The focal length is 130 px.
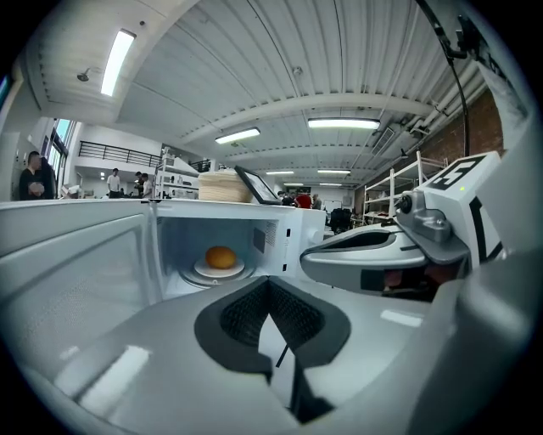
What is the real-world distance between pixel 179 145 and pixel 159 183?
122.6 cm

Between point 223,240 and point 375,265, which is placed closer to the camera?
point 375,265

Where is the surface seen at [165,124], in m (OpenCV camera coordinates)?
(-2.319, -2.021, 2.024)

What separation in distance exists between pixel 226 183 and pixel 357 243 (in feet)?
1.200

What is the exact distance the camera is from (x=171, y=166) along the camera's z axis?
2.510m

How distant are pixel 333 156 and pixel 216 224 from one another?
4207 millimetres

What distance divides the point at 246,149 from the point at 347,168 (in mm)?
3542

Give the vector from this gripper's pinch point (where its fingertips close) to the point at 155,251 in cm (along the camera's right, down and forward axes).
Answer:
(-23.5, 1.9, 9.2)

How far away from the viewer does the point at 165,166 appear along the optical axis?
2.353m

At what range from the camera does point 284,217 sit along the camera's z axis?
0.331m

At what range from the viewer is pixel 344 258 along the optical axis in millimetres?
86

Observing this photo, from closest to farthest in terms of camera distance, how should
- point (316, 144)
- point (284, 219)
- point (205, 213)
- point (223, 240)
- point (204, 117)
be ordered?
point (205, 213) → point (284, 219) → point (223, 240) → point (204, 117) → point (316, 144)

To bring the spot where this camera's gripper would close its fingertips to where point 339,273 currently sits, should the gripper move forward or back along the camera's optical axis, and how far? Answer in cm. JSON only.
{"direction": "back", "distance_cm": 2.3}

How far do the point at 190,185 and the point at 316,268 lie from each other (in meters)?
3.718

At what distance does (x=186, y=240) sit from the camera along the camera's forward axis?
445 mm

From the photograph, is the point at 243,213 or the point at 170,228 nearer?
the point at 243,213

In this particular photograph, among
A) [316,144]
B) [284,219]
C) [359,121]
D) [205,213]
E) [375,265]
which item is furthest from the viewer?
[316,144]

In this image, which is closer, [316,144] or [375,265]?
[375,265]

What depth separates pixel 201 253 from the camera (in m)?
0.466

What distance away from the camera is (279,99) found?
5.660 feet

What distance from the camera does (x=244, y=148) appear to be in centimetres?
351.0

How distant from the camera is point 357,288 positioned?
79 mm

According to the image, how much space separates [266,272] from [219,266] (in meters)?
0.148

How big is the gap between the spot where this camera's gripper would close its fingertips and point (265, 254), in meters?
0.300

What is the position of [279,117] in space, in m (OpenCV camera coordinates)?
(0.207, -1.913, 2.164)

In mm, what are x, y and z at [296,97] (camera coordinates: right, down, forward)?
(446, -1911, 1623)

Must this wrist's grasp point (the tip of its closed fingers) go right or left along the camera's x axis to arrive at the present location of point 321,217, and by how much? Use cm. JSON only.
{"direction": "right", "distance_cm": 13.6}
